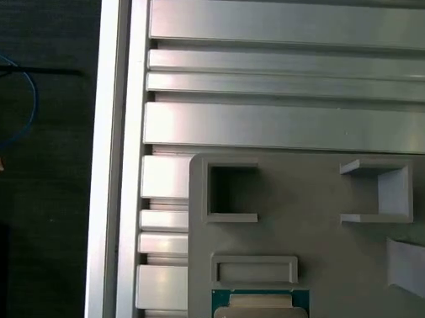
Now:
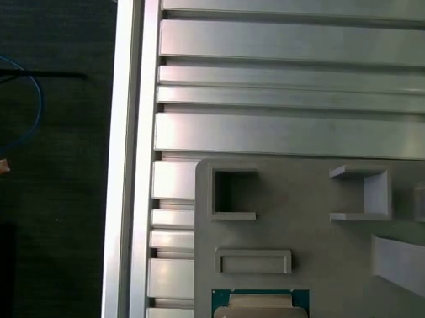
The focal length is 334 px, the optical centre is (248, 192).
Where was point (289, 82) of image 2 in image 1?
[295, 67]
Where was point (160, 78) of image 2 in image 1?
[150, 63]
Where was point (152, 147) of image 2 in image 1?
[141, 140]
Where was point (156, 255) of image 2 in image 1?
[146, 261]
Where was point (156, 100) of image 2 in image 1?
[146, 88]
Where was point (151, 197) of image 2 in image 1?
[140, 196]
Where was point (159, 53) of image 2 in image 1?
[149, 35]
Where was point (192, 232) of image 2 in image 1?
[185, 236]
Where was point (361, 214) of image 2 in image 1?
[376, 216]
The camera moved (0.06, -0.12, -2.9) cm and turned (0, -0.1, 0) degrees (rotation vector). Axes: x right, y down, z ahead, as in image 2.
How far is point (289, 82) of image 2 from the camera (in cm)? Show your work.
Same point in image 1: (295, 67)
Lens distortion: small
With the camera's turn undone = (295, 67) rotated by (0, 0.1, 0) degrees = (296, 67)
Disparity in y = 67 - 82 = -15 px
Pixels from centre = 67 - 192 = -125 px
Depth = (focal length * move down - pixels from centre * move ahead) / disparity = (334 * (-0.12) - (-125) * (-2.9)) / (-15) = (-40.08 - 362.5) / (-15) = -402.58 / (-15) = 26.8 cm
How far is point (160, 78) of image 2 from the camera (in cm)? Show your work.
Same point in image 1: (150, 63)
Lens distortion: small
With the camera's turn undone = (150, 63) rotated by (0, 0.1, 0) degrees = (151, 63)
Disparity in y = 63 - 78 = -15 px
Pixels from centre = 63 - 192 = -129 px
Depth = (focal length * move down - pixels from centre * move ahead) / disparity = (334 * (-0.12) - (-129) * (-2.9)) / (-15) = (-40.08 - 374.1) / (-15) = -414.18 / (-15) = 27.6 cm
